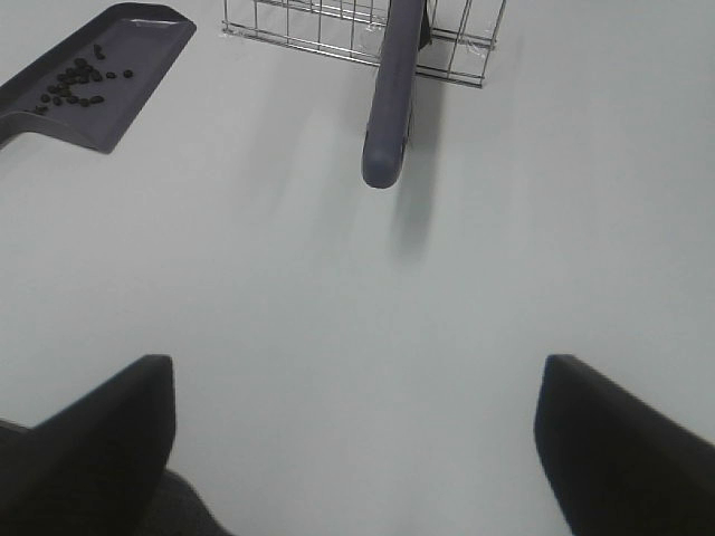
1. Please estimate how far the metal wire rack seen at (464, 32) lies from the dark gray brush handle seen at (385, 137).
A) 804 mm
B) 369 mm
B
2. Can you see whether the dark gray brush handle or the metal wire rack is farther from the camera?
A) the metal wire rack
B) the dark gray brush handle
A
